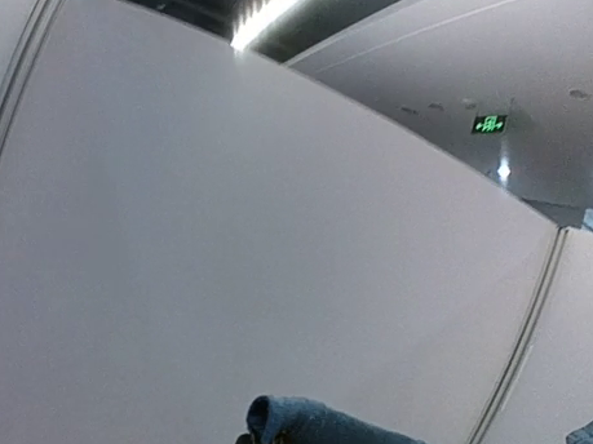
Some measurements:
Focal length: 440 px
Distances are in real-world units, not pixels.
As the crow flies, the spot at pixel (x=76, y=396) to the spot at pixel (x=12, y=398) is 11.6 cm.
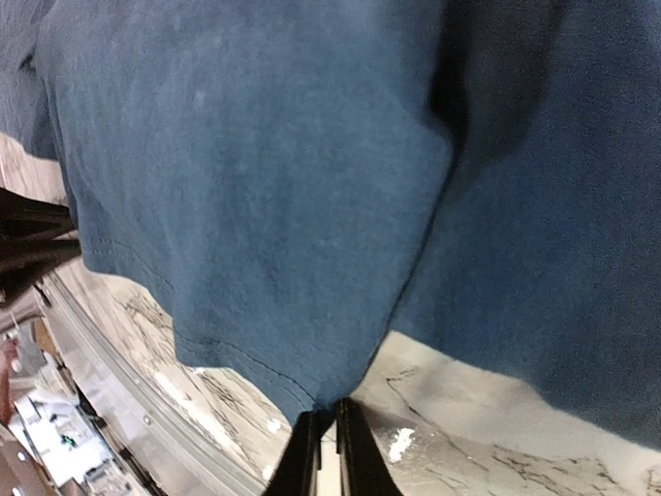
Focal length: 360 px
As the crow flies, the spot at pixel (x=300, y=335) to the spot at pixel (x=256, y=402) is 5.8 cm.
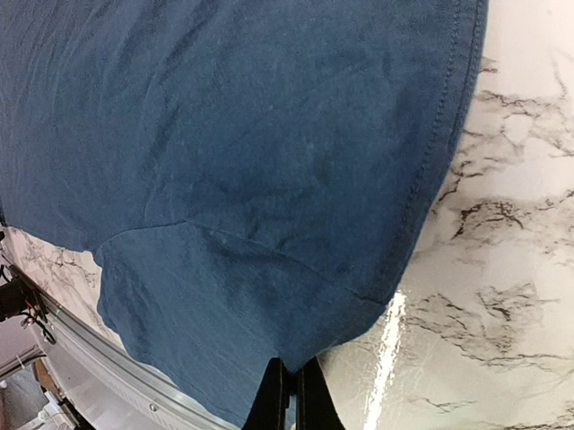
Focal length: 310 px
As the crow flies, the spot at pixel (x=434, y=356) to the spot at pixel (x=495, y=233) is 6.0 cm.
